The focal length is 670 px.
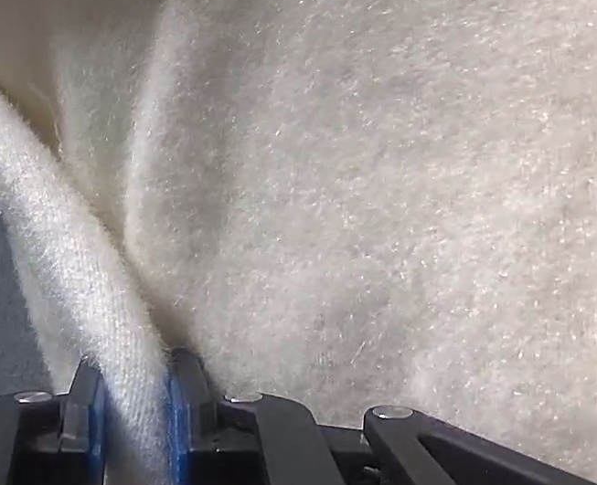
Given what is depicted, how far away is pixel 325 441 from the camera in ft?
0.30

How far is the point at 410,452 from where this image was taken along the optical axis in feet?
0.28

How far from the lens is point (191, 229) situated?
16.0 centimetres

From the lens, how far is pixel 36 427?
0.10 meters

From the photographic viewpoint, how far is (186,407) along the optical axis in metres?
0.11

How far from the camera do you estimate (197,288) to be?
159 mm
